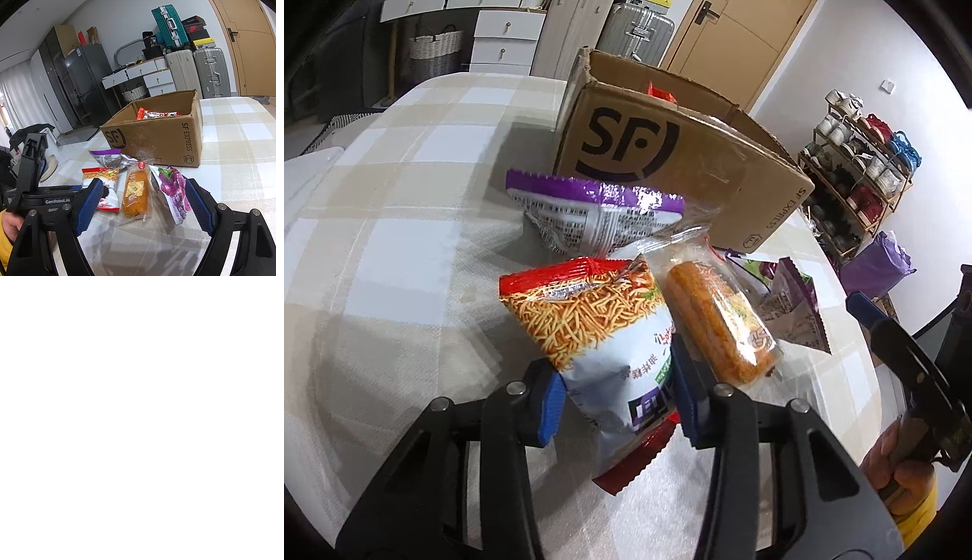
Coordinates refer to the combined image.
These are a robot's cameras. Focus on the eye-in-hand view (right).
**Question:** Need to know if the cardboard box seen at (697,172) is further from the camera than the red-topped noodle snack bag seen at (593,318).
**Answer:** yes

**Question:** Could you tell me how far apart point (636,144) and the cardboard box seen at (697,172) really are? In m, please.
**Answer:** Approximately 0.044 m.

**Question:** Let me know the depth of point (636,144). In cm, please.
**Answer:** 13.4 cm.

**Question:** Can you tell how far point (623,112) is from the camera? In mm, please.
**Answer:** Close to 118 mm.

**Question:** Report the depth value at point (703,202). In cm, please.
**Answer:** The depth is 17.4 cm.

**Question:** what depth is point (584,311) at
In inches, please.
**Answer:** Looks like 3.7 in.

